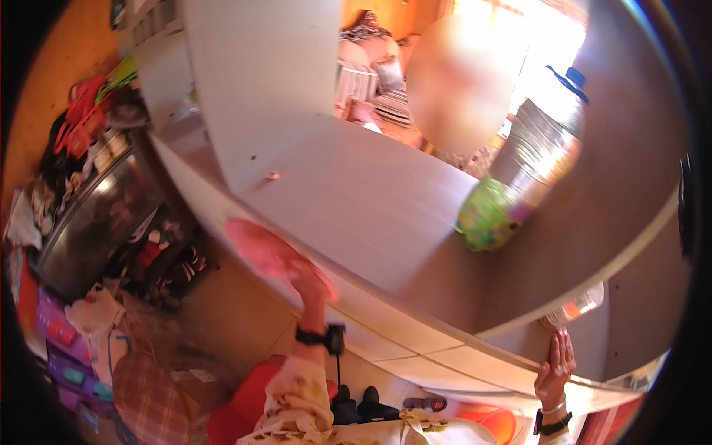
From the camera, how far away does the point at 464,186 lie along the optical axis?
0.47m

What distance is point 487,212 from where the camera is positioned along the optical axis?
0.29 m

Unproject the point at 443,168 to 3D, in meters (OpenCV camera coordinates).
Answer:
(0.223, -0.104, 0.506)

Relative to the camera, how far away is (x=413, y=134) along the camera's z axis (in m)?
1.85

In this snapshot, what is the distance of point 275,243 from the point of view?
38.2cm

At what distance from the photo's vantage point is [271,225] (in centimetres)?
37.5

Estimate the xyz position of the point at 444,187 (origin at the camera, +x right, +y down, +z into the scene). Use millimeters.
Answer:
(205, -52, 463)

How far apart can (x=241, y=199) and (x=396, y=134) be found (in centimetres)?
164.6

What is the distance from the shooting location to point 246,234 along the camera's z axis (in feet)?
1.27

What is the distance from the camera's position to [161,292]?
100.3 cm

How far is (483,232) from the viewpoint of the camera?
307 mm

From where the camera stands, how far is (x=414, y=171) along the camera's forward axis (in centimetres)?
48.0

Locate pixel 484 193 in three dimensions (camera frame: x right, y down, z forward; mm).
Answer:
(194, -27, 286)
